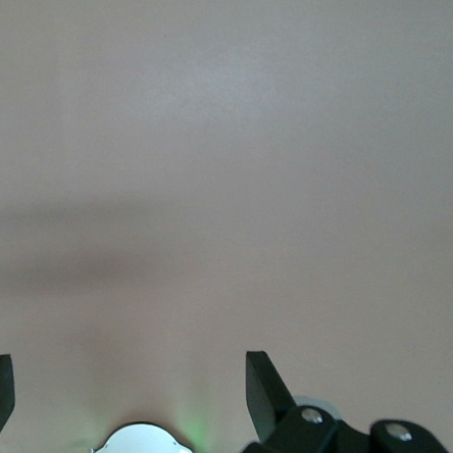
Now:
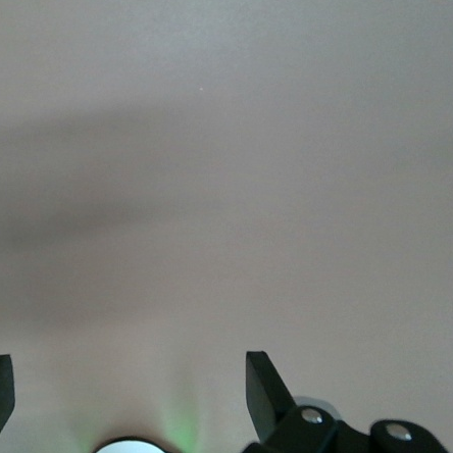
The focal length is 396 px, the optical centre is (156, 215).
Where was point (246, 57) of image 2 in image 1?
[273, 91]
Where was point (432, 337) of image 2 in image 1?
[423, 347]
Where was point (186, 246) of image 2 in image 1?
[213, 239]
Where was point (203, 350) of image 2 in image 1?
[219, 339]
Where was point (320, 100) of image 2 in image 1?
[329, 128]
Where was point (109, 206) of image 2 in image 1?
[154, 199]
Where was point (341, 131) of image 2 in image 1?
[345, 154]
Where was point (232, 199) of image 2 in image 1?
[254, 202]
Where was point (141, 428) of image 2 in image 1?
[155, 413]
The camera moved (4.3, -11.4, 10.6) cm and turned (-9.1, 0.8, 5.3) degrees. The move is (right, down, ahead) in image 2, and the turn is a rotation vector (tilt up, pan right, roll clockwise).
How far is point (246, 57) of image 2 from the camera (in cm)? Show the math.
Match in image 1: (273, 91)
Lens distortion: small
With the camera's turn undone = (273, 91) rotated by (9.1, -0.8, -5.3) degrees = (259, 7)
Disparity in y = 7 - 57 = -50 px
Pixels from centre = 7 - 215 = -208 px
Depth = (focal length · move down - pixels from centre · move ahead) / disparity = (396 · (-11.4) - (-208) · 10.6) / (-50) = (-4514.4 - (-2204.8)) / (-50) = -2309.6 / (-50) = 46.2 cm
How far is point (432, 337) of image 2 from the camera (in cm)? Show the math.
Match in image 1: (423, 347)
Lens distortion: small
With the camera's turn undone = (423, 347) rotated by (9.1, -0.8, -5.3) degrees = (414, 256)
Disparity in y = 256 - 337 = -81 px
Pixels from centre = 256 - 215 = 41 px
Depth = (focal length · move down - pixels from centre · move ahead) / disparity = (396 · (-11.4) - 41 · 10.6) / (-81) = (-4514.4 - 434.6) / (-81) = -4949 / (-81) = 61.1 cm
